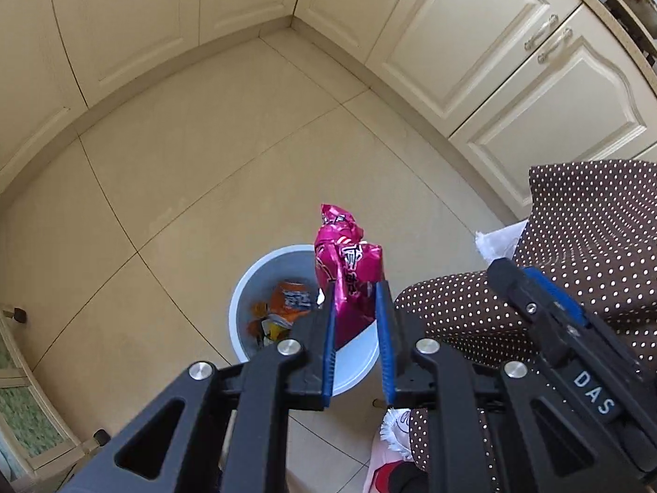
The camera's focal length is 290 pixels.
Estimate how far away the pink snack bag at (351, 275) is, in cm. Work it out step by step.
Physical span ≈ 3.1 cm
Edge pixels: (316, 277), (383, 274)
Apparent span = √((383 − 316)² + (277 − 274)²) = 67 px
Depth = focal length × physical span ÷ apparent span = 290 × 3.1 ÷ 67 = 13.4 cm
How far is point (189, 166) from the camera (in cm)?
68.1
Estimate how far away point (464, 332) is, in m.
0.316
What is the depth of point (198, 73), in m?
0.791
